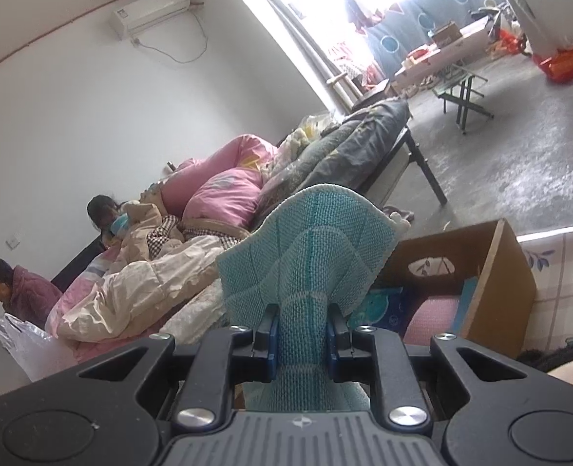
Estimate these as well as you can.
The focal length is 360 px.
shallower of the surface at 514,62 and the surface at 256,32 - the surface at 514,62
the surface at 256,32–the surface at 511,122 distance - 7.6 ft
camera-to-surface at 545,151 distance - 4.0 ft
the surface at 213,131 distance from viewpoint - 10.0 ft
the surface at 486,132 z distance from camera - 5.7 ft
